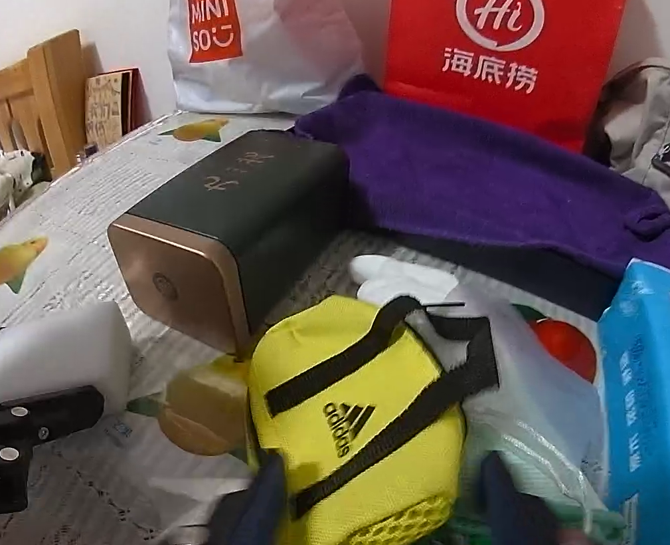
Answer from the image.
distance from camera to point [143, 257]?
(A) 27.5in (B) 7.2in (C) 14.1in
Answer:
B
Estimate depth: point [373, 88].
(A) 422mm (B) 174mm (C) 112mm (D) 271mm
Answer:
A
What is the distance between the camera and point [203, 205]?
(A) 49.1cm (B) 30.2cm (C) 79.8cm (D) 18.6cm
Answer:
D
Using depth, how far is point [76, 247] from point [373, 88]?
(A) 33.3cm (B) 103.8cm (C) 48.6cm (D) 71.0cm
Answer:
A
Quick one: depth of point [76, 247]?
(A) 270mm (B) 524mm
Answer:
A
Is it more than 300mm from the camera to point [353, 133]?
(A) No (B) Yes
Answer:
B
